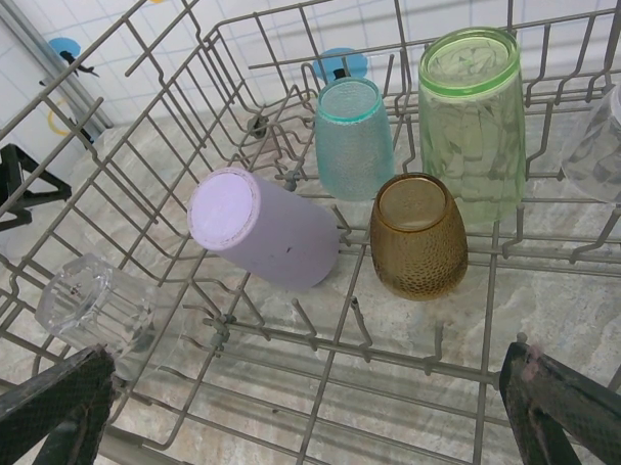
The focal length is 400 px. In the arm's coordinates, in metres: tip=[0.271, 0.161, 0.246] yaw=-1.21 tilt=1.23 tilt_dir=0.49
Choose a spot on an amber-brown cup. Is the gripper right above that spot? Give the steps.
Amber-brown cup: pixel (419, 254)
Spot straight below the gripper: below the image
Error right in the image ≈ 0.033 m
Error up in the image ≈ 0.123 m
Image right, in the arm's axes = (cos(yaw), sin(yaw)) = (cos(-1.21), sin(-1.21)) = (0.353, -0.936)
Image up, in the arm's axes = (-sin(yaw), cos(yaw)) = (0.936, 0.353)
Move = error right × image right + error up × image up = 0.033 × (0.353, -0.936) + 0.123 × (0.936, 0.353) = (0.127, 0.013) m
New position = tip + move = (0.271, 0.161) + (0.127, 0.013) = (0.398, 0.174) m
Length of the move = √(0.127² + 0.013²) = 0.128 m
Lined up (within 0.02 m)? 0.128 ≥ 0.02, so no
